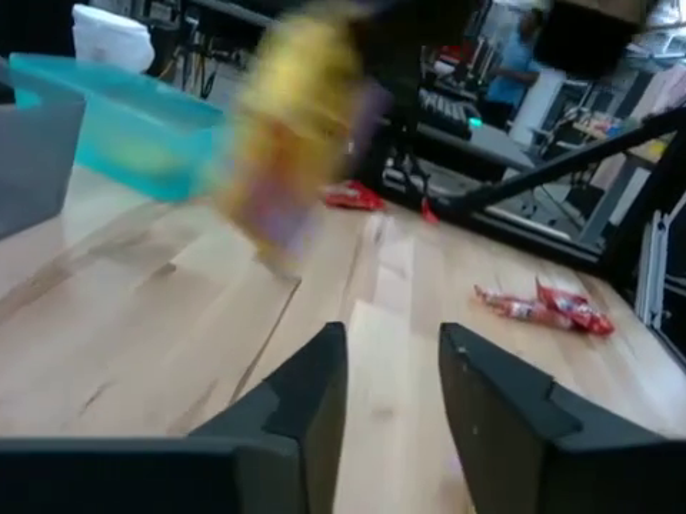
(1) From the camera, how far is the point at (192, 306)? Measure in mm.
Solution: About 282 mm from the camera.
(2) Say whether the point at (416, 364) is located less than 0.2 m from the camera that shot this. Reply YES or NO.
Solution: NO
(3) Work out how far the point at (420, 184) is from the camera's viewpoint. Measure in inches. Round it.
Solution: Somewhere near 24 in.
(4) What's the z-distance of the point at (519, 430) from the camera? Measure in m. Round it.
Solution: I'd say 0.07 m.
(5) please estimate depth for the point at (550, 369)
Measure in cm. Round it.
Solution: It's 35 cm away.
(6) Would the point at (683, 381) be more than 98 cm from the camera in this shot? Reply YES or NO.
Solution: NO
